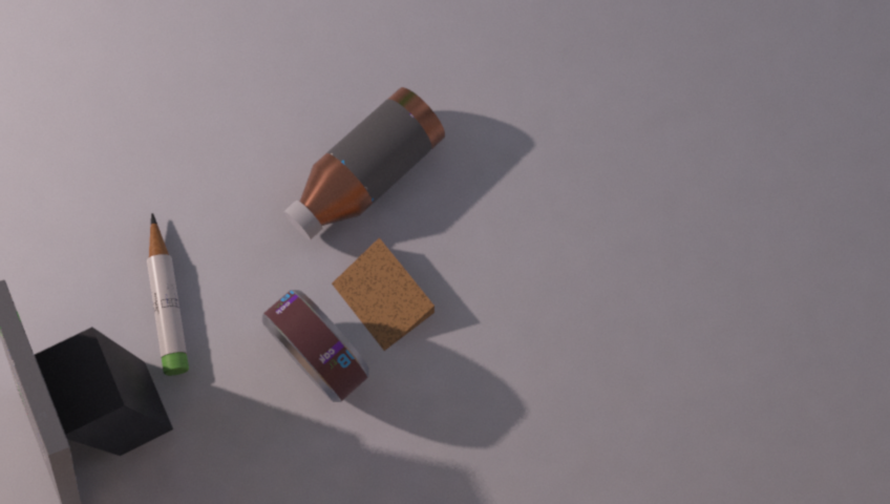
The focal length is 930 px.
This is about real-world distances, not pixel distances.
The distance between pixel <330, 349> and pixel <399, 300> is 3.7 in.
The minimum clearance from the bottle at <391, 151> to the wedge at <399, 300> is 0.9 in.
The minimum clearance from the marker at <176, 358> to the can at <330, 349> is 2.7 in.
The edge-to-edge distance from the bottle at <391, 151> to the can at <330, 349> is 1.9 in.
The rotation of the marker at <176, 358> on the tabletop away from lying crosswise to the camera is 76°.
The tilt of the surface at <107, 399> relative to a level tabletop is 0°.
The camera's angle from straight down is 18°.
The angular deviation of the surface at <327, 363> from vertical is 55°.
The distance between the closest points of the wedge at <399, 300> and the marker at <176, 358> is 4.6 in.
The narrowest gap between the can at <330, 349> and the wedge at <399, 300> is 0.9 in.
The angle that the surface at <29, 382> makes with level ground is 19°.
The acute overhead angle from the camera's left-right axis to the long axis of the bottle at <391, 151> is 45°.
